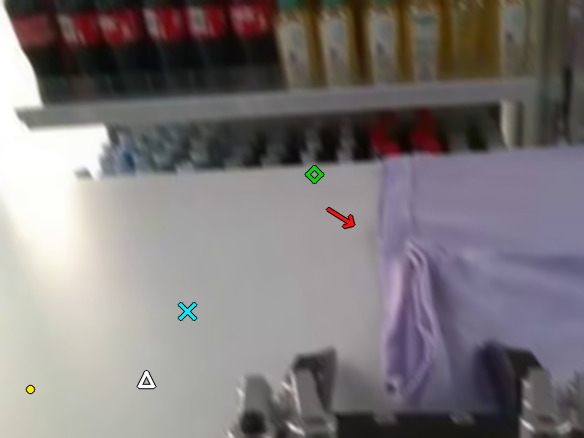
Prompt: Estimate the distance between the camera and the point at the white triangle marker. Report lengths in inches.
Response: Around 9.8 inches.

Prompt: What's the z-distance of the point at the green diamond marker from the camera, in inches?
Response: I'd say 16.4 inches.

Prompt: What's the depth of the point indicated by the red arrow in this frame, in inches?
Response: 13.6 inches or so.

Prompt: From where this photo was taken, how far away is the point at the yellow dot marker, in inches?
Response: Its depth is about 10.0 inches.

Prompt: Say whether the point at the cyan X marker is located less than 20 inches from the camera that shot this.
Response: Yes.

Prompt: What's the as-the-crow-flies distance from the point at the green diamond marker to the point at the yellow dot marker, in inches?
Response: It comes to 9.3 inches.

